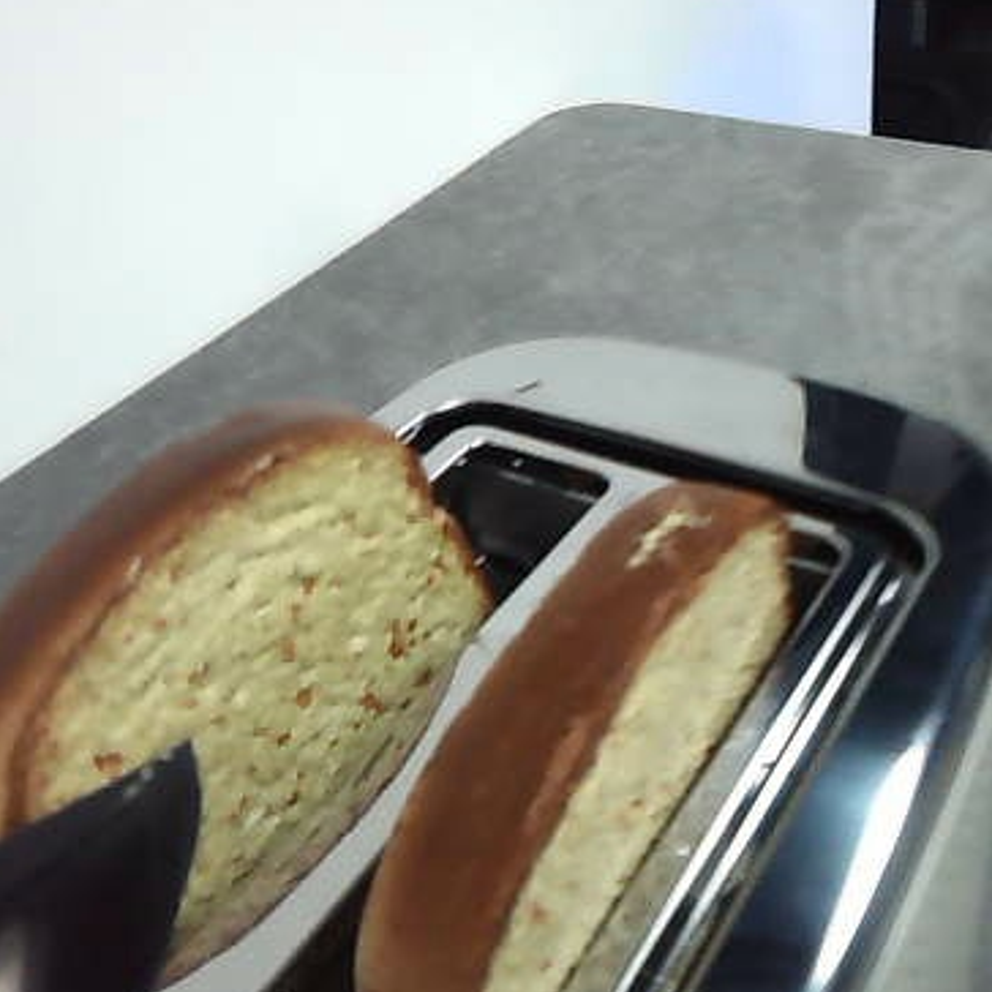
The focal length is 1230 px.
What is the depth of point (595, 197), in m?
0.818
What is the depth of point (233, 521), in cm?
20.1
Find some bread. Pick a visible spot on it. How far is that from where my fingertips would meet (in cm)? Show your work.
Where the fingertips would meet: at (622, 782), depth ~ 13.3 cm
Bread: at (271, 598), depth ~ 21.0 cm
Forward = object depth - fingertip depth = 21.0 - 13.3 = 7.7 cm
Right of the fingertips ~ -5.9 cm
Down from the fingertips ~ -1.6 cm
Distance = sqrt(forward**2 + right**2 + down**2) = sqrt(7.7**2 + (-5.9)**2 + (-1.6)**2) = 9.8 cm
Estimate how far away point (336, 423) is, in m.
0.220
